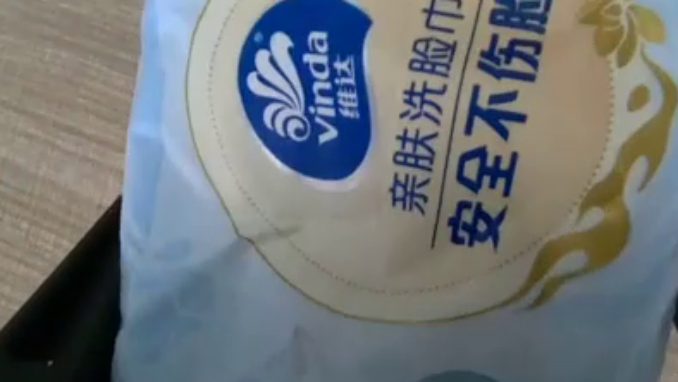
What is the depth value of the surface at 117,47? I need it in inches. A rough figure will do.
8 inches
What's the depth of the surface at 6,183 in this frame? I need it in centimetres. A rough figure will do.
20 centimetres
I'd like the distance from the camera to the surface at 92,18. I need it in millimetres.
197 millimetres
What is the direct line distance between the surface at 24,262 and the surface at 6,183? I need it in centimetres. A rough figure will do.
3 centimetres
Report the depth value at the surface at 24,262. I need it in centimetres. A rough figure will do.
20 centimetres
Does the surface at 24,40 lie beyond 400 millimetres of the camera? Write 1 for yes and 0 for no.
0
